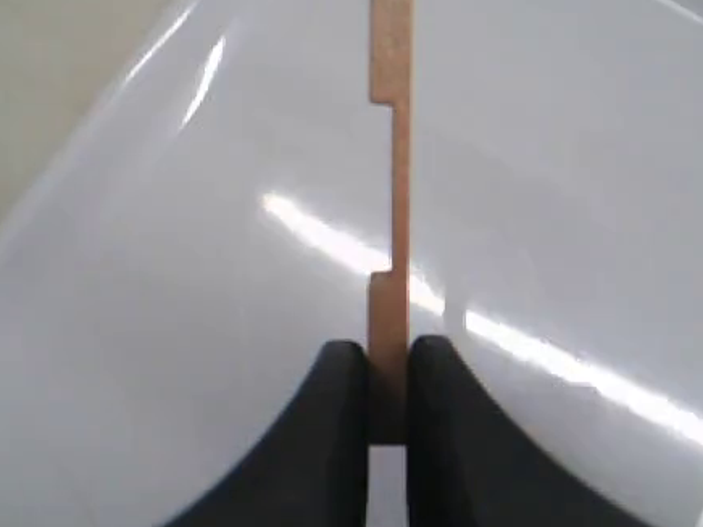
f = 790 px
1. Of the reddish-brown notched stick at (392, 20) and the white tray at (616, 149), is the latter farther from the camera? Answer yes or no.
Yes
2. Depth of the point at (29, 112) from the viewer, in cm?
Approximately 22.6 cm
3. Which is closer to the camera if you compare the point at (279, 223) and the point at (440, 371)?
The point at (440, 371)
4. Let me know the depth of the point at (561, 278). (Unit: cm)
Approximately 19.4 cm
